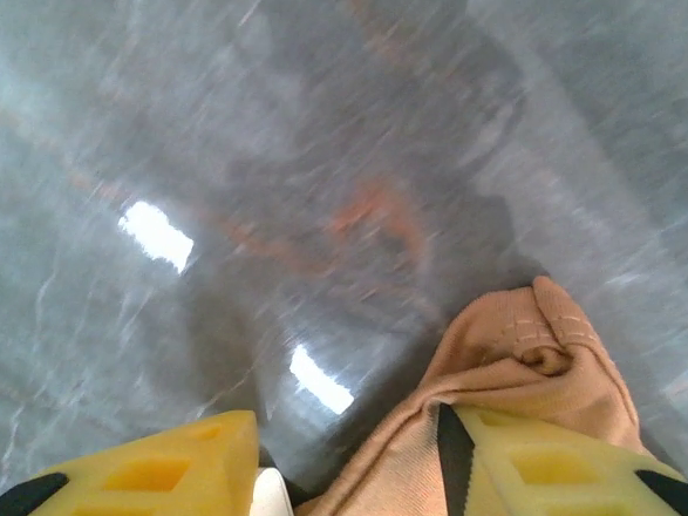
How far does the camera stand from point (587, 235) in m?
0.08

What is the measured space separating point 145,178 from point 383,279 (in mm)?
45

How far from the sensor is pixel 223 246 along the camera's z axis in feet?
0.27

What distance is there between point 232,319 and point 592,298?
0.223 ft

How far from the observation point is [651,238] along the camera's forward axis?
0.262 feet

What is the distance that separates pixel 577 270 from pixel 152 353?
83mm

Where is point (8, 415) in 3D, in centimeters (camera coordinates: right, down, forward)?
(-7.5, 3.5, 10.2)

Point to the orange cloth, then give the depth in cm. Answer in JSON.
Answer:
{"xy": [511, 355], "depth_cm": 8.3}

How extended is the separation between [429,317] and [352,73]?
0.05 m

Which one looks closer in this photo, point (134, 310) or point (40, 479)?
point (40, 479)

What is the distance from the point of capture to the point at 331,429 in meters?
0.10

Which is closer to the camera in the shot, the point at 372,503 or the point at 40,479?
the point at 40,479

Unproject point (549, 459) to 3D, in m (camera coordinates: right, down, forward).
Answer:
(0.032, 0.031, 0.072)

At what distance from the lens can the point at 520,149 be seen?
75 mm

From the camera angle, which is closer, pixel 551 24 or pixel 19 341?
pixel 551 24

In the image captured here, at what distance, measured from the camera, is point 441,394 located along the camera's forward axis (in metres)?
0.09

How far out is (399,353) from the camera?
91 millimetres

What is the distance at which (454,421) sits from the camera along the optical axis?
0.269 ft
